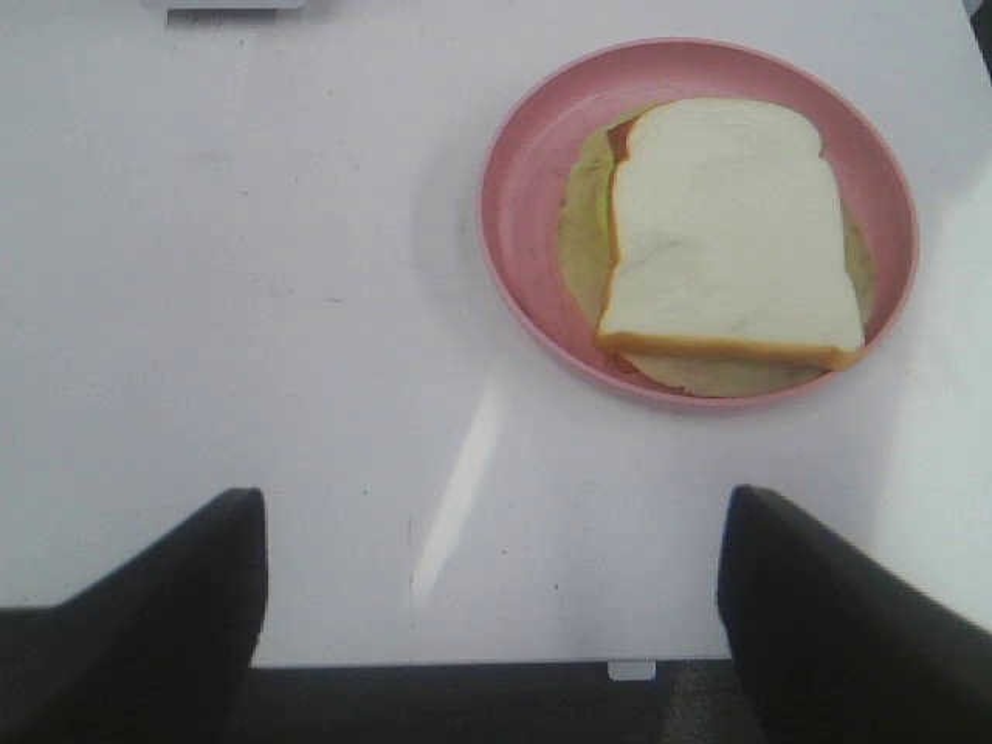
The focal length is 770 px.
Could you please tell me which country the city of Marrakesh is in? Morocco
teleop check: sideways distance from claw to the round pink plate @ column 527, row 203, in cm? right 2.2
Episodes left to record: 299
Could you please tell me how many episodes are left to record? 299 episodes
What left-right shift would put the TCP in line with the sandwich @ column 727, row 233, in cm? right 10.6
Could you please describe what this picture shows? A sandwich made with white bread sits on a round pink plate on a white table, with two dark gripper fingers at the bottom of the view.
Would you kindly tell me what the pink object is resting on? The pink plate is resting on a white table.
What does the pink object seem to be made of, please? Probably plastic
